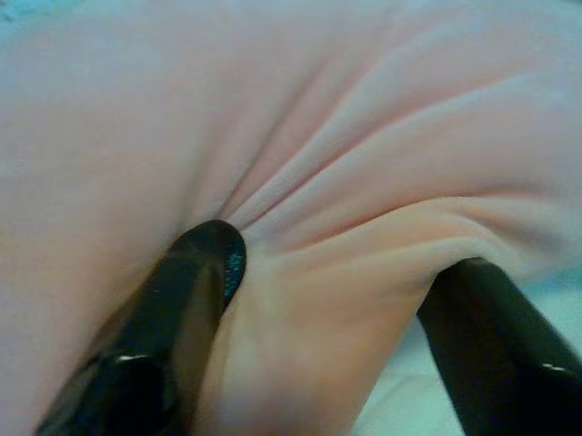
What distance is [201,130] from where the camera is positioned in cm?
9.5

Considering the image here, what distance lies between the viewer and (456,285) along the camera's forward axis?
0.244ft

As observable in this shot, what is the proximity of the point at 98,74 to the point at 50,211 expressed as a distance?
0.112 feet

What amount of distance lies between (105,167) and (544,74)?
113 mm

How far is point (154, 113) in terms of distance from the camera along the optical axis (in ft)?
0.29

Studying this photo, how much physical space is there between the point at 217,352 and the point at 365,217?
0.05 m

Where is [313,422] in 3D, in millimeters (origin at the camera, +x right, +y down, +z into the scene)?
(6, 48, 84)

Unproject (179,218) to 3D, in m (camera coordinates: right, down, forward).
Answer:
(-0.029, 0.001, 0.096)

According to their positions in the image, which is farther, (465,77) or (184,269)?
(465,77)

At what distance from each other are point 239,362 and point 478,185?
0.238 ft

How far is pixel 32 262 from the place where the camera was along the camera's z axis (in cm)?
7.5

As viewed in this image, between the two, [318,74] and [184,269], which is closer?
[184,269]

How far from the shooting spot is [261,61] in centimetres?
9.8

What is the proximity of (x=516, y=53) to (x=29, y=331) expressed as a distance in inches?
5.21

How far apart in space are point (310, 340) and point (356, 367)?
1.2 cm

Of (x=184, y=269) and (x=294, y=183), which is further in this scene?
(x=294, y=183)

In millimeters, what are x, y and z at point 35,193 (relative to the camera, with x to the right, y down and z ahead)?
(-55, -5, 79)

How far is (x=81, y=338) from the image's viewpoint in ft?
0.23

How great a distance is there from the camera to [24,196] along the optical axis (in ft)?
0.26

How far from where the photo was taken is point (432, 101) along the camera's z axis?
96mm

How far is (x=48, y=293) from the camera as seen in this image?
0.241 ft
